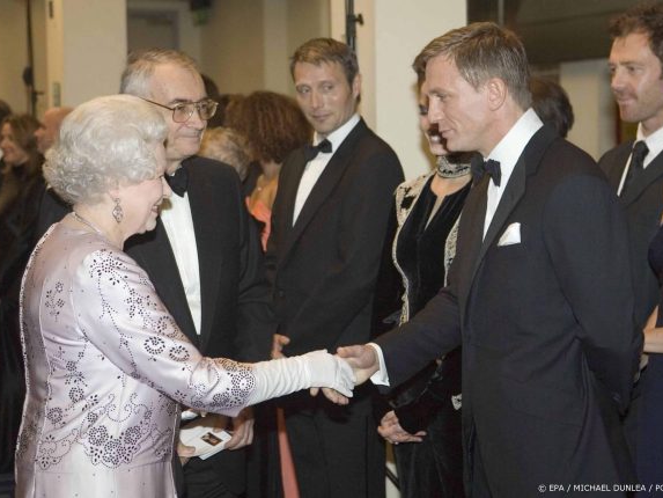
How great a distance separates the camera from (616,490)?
2.43 meters

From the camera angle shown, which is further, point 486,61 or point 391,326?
point 391,326

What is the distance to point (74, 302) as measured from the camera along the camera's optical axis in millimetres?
2226

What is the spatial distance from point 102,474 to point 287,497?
6.08 ft

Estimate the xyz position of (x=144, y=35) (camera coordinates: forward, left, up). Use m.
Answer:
(12.89, 2.43, 2.77)

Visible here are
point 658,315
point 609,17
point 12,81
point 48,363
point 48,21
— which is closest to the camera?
point 48,363

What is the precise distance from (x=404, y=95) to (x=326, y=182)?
85 centimetres

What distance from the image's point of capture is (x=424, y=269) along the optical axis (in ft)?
10.7

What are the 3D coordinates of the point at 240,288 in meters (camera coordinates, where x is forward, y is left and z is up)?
(3.38, 0.31, -0.14)

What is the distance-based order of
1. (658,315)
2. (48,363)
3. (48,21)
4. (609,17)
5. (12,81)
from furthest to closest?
(12,81) > (48,21) > (609,17) > (658,315) > (48,363)

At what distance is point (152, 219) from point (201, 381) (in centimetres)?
44

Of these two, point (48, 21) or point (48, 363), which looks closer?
point (48, 363)

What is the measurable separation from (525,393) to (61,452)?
1.12 m

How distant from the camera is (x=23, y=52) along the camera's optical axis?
39.3 feet

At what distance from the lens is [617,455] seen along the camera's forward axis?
2.46 metres

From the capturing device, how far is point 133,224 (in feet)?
7.85

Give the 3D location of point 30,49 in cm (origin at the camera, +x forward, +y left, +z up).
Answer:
(1178, 356, 236)

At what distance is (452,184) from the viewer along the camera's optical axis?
330 centimetres

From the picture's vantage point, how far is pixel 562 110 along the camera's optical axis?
363 cm

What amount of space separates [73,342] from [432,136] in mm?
1558

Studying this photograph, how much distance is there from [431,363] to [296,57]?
1.51 metres

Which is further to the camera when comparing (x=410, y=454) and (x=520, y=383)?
(x=410, y=454)

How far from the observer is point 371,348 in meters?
2.92
